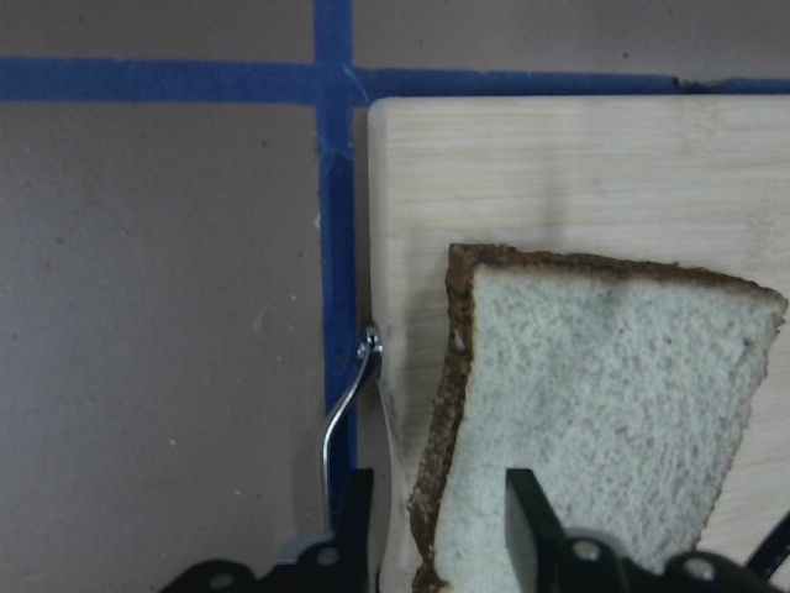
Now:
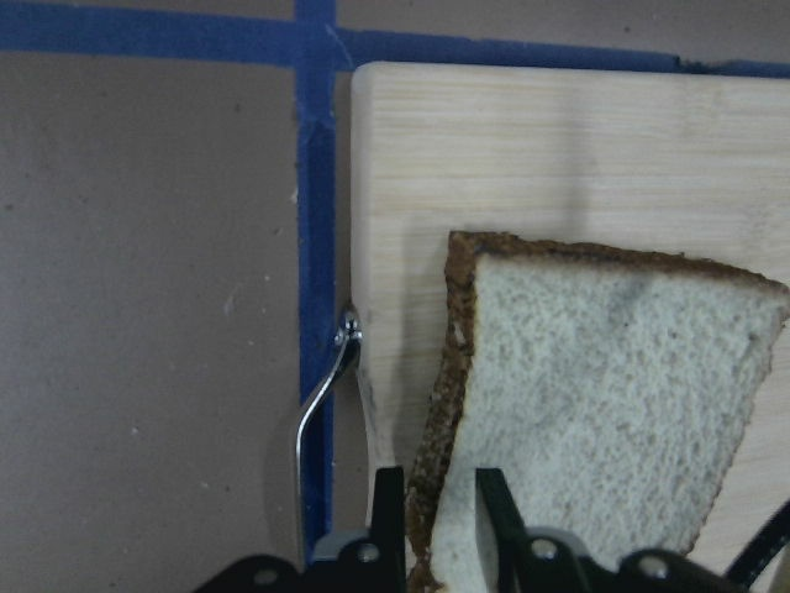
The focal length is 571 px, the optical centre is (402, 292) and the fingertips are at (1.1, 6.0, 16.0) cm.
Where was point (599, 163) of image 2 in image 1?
[601, 181]
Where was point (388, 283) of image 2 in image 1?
[407, 300]
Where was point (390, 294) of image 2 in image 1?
[409, 310]
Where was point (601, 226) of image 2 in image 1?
[606, 240]
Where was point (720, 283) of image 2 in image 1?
[712, 291]
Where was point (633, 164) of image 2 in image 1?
[635, 181]
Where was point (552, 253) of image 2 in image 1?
[546, 263]
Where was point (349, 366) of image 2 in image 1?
[371, 377]
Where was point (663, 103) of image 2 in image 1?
[661, 123]
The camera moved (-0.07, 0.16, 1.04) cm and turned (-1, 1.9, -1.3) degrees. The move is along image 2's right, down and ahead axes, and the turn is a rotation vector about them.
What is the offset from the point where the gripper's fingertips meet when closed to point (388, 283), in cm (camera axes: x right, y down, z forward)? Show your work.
In image 1: (407, 300)
Lens distortion: small
With the camera's turn undone = (407, 300) rotated by (1, -1.9, 1.3) degrees = (388, 290)
Parallax in y = 290 - 283 = 7 px, too small to triangulate
Depth ≈ 14.6 cm
Right of the camera = (x - centre x) × depth / focal length = (388 - 402) × 14.6 / 571 = -0.4 cm
Down from the camera = (y - centre y) × depth / focal length = (283 - 292) × 14.6 / 571 = -0.2 cm
Offset = (right, down, depth) - fingertips = (-0.4, -0.2, 14.6) - (1.1, 6.0, 16.0) = (-1.5, -6.2, -1.4) cm
Is that point where the fingertips would close? no
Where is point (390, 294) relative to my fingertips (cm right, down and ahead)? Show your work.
In image 1: (409, 310)
Lens distortion: small
With the camera's turn undone = (409, 310) rotated by (1, -1.9, 1.3) degrees = (390, 300)
Parallax in y = 300 - 294 = 6 px, too small to triangulate
Depth ≈ 14.7 cm
Right of the camera = (x - centre x) × depth / focal length = (390 - 402) × 14.7 / 571 = -0.3 cm
Down from the camera = (y - centre y) × depth / focal length = (294 - 292) × 14.7 / 571 = 0.1 cm
Offset = (right, down, depth) - fingertips = (-0.3, 0.1, 14.7) - (1.1, 6.0, 16.0) = (-1.4, -5.9, -1.3) cm
Is that point where the fingertips would close? no
